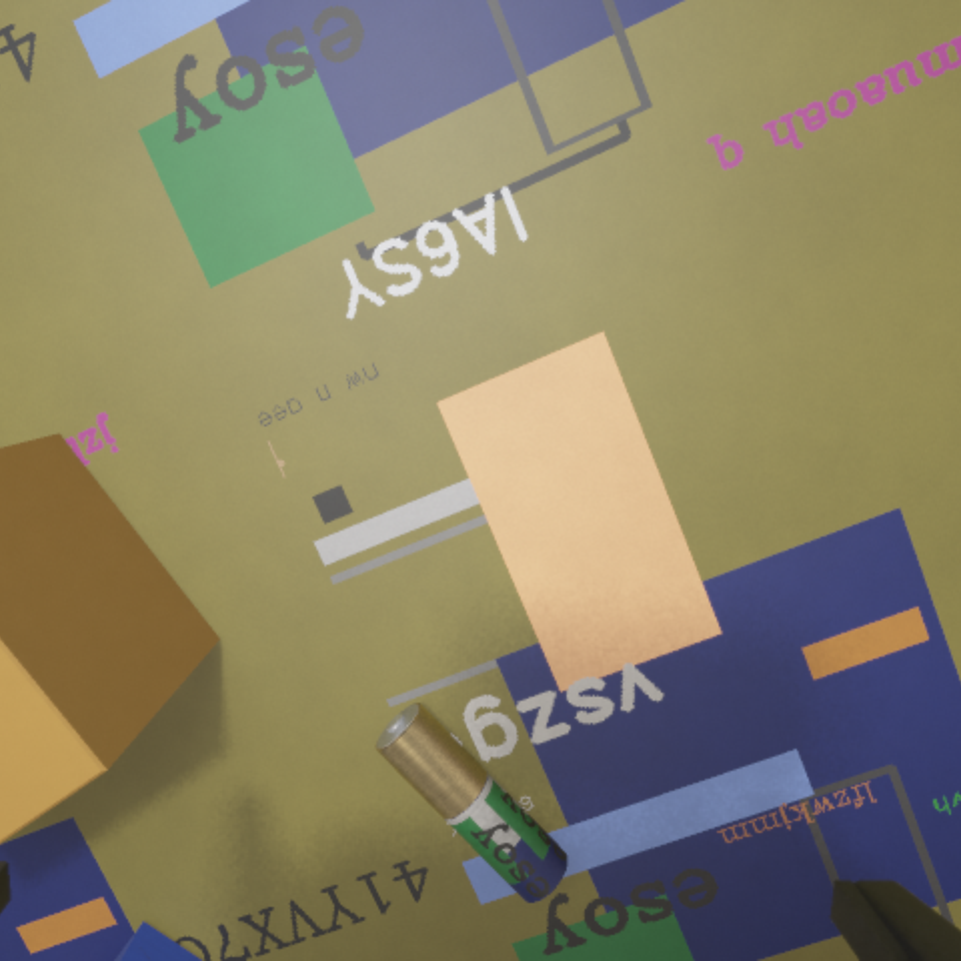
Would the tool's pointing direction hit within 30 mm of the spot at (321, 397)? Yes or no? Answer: no
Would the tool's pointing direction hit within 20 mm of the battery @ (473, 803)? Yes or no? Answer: no
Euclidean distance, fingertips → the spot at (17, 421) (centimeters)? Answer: ~14.4 cm
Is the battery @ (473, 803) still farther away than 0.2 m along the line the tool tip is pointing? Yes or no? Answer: no
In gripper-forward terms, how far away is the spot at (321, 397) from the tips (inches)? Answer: ~3.8 in
